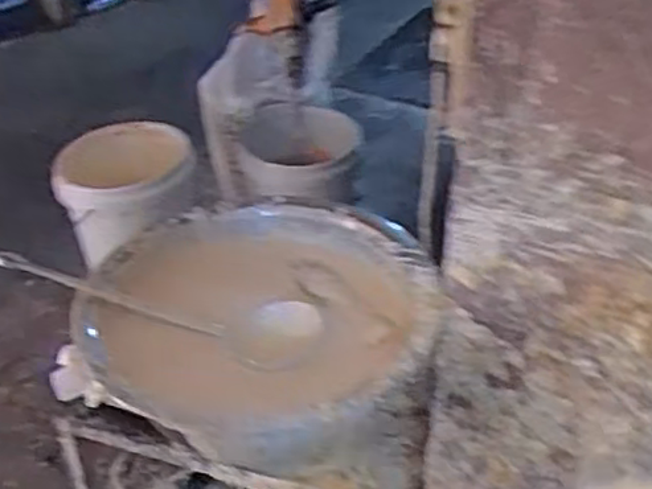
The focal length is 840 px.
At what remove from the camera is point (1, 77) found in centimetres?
189.6

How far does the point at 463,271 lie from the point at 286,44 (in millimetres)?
891

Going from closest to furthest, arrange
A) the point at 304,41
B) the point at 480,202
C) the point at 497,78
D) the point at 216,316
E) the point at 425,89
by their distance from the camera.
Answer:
the point at 497,78
the point at 480,202
the point at 216,316
the point at 304,41
the point at 425,89

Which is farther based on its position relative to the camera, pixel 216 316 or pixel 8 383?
pixel 8 383

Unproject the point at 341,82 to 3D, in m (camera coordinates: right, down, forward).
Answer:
(0.040, -0.409, 2.125)

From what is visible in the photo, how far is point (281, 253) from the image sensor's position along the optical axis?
1073 mm

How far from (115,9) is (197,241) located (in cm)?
104.3

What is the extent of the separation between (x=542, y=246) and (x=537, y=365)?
0.168 m

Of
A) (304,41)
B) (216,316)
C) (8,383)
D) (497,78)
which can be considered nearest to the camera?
(497,78)

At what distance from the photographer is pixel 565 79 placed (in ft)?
2.519

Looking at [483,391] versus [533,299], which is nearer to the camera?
[533,299]

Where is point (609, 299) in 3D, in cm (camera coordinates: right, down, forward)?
(29.2, 5.7, 86.8)

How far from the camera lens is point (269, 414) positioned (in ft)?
2.714

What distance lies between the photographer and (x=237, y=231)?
1092 mm

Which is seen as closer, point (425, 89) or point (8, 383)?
point (8, 383)

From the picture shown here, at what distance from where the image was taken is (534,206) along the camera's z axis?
0.850 m

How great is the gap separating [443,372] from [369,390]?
164 millimetres

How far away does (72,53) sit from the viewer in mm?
1928

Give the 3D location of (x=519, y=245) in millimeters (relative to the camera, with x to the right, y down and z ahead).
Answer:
(201, 1, 876)

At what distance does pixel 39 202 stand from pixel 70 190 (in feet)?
1.386

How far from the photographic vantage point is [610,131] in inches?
30.49

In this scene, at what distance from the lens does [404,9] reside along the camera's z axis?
2179mm

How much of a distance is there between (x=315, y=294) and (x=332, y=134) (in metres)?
0.840
